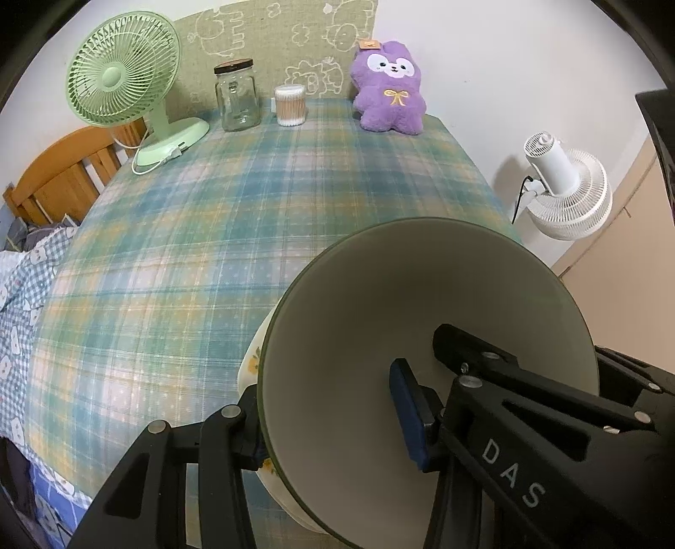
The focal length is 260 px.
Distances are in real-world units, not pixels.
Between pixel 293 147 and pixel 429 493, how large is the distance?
43.3cm

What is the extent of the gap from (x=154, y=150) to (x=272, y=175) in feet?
0.937

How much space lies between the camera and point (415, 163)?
0.350 meters

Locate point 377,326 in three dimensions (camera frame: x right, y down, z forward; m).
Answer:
(0.017, 0.014, 0.114)

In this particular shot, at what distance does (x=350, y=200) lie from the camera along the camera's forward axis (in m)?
0.294

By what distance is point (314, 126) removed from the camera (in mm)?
400

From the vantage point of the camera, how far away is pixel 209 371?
188mm

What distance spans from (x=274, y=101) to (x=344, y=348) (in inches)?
19.23

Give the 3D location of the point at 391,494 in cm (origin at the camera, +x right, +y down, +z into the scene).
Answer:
(2.0, 7.9, 7.9)

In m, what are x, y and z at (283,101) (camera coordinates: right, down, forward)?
(-0.099, -0.338, 0.354)

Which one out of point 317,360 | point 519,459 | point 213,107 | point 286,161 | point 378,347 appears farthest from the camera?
point 213,107

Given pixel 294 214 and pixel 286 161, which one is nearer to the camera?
pixel 294 214

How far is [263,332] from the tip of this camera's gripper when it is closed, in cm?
6.1

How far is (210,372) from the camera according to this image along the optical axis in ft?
0.617

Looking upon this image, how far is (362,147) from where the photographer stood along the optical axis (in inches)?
14.32

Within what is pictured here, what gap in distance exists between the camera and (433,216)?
292mm

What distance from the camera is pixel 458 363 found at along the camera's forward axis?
0.099 metres

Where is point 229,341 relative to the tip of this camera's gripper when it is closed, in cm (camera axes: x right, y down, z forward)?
(-9.3, 0.5, 7.2)

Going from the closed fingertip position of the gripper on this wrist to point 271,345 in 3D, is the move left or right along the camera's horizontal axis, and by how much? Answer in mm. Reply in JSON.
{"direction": "left", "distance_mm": 21}

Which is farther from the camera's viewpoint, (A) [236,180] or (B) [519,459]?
(A) [236,180]

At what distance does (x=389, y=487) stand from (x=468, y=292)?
9.3 centimetres

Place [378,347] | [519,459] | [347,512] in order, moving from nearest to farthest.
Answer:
1. [519,459]
2. [347,512]
3. [378,347]

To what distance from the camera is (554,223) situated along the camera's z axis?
17.97 inches

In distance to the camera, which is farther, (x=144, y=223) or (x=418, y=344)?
(x=144, y=223)

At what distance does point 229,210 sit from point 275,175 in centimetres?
8.3

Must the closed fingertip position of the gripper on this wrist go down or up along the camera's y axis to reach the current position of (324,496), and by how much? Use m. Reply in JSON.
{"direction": "down", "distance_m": 0.027}

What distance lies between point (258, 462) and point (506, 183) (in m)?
0.911
